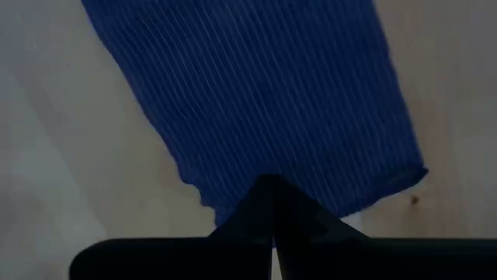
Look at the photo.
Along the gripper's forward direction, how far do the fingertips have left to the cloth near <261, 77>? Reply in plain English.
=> Counting only the direction the gripper points, the cloth near <261, 77> is ahead of the jaw tips by 1.7 centimetres.
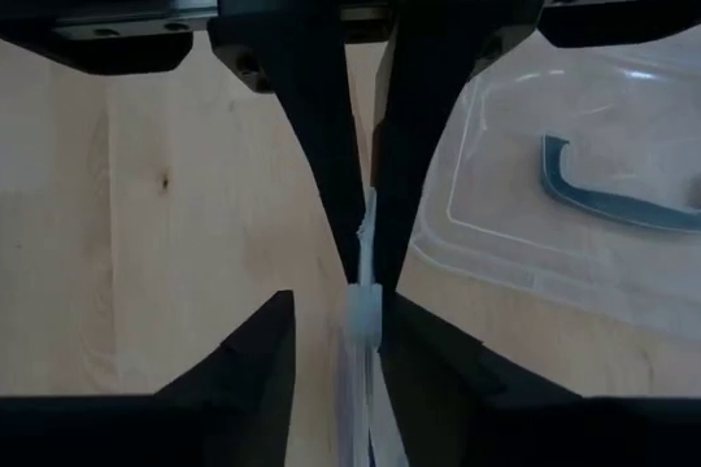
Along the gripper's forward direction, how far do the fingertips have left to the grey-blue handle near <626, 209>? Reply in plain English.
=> Counting only the direction the gripper points, the grey-blue handle near <626, 209> is ahead of the jaw tips by 14.2 centimetres.
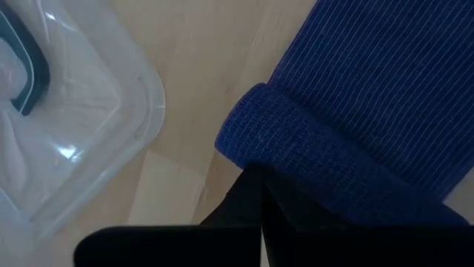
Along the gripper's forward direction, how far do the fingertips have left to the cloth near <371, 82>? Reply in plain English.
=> Counting only the direction the gripper points, the cloth near <371, 82> is ahead of the jaw tips by 0.7 centimetres.
